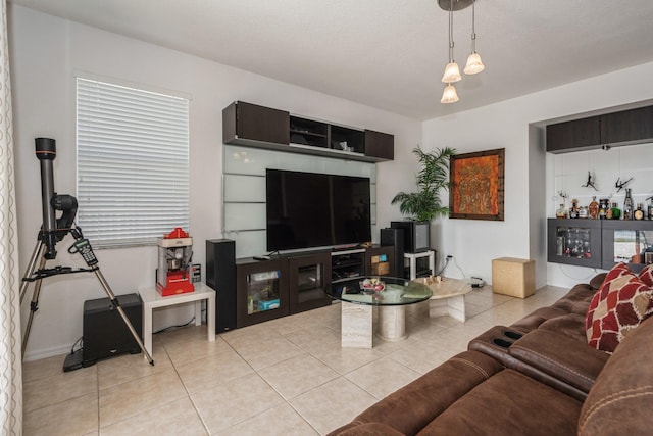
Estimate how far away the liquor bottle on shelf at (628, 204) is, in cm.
387.9
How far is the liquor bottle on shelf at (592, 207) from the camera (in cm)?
412.1
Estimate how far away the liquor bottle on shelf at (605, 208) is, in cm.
406.2
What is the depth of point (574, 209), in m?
4.33
